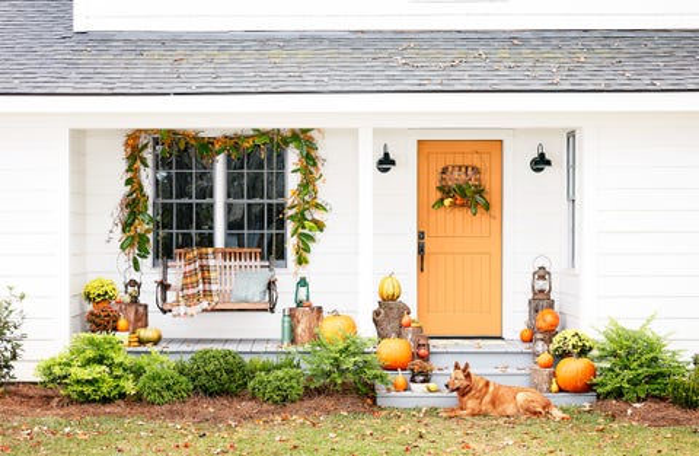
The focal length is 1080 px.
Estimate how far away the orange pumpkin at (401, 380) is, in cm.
1015.6
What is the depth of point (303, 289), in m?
11.539
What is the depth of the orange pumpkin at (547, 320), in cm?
1104.7
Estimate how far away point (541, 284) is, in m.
11.578
